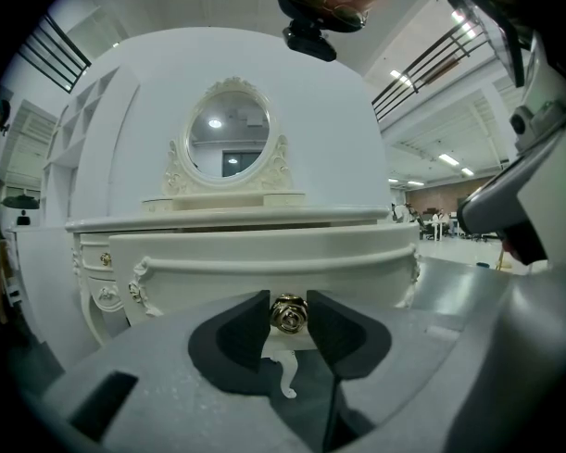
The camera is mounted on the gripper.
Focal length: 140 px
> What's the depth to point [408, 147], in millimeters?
2858 mm
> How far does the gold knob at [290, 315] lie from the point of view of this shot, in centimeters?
10.6 cm
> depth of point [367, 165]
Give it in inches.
31.0 in
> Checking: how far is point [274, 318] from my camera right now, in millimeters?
106 mm
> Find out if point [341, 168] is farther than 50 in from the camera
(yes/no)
no
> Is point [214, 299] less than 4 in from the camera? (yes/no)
no
